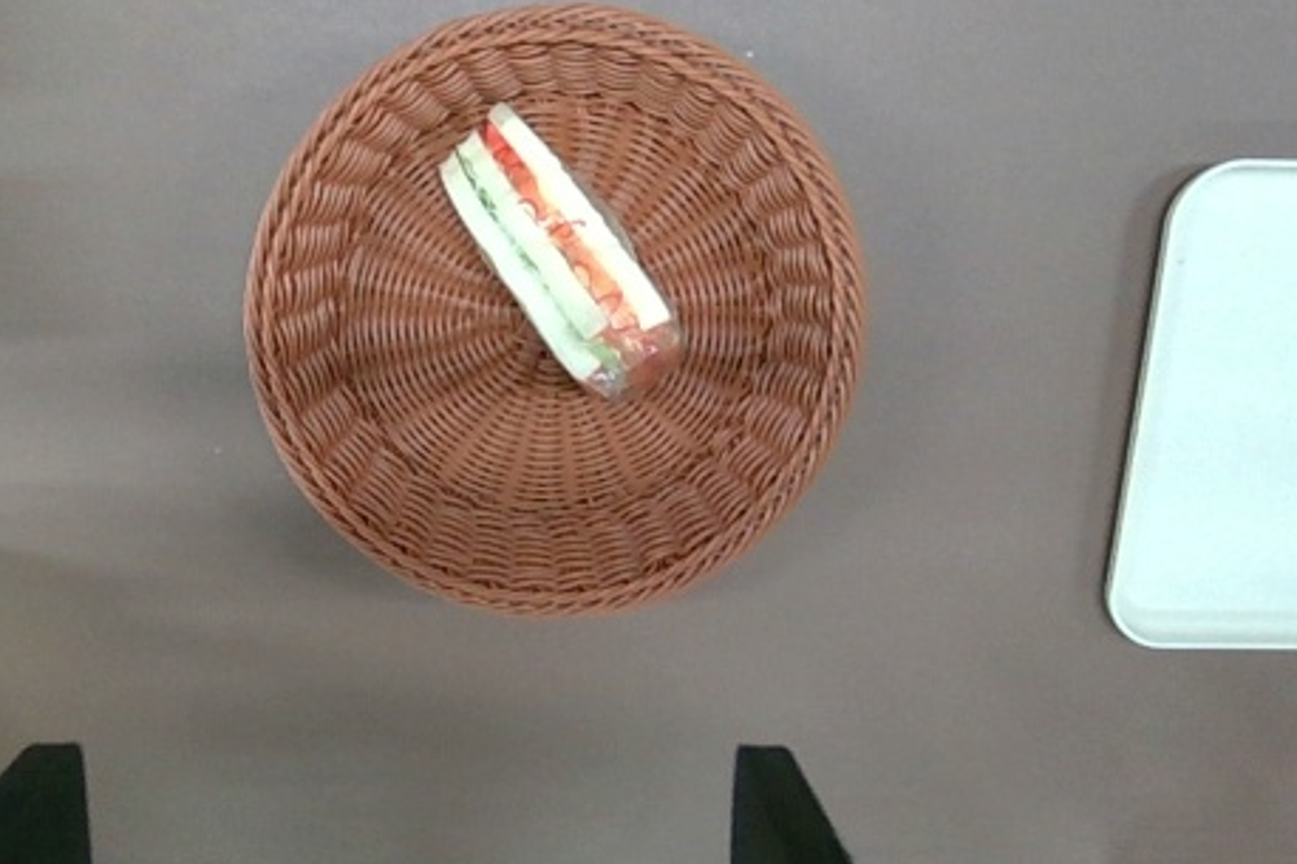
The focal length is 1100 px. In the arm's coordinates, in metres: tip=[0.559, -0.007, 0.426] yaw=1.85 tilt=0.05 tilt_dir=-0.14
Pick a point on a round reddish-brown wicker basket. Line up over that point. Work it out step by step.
Round reddish-brown wicker basket: pixel (352, 429)
Where the gripper would land: (489, 342)
Error right in the picture ≈ -0.071 m
Error up in the picture ≈ -0.043 m
Picture right, in the arm's axes = (cos(yaw), sin(yaw)) = (cos(1.85), sin(1.85)) = (-0.276, 0.961)
Picture up, in the arm's axes = (-sin(yaw), cos(yaw)) = (-0.961, -0.276)
Move = error right · picture right + error up · picture up = -0.071 · (-0.276, 0.961) + (-0.043) · (-0.961, -0.276) = (0.061, -0.056) m
Target = tip + move = (0.559, -0.007) + (0.061, -0.056) = (0.620, -0.063) m
Length of the move = √(0.061² + (-0.056)²) = 0.083 m
Lined up already (within 0.02 m)? 0.083 ≥ 0.02, so no
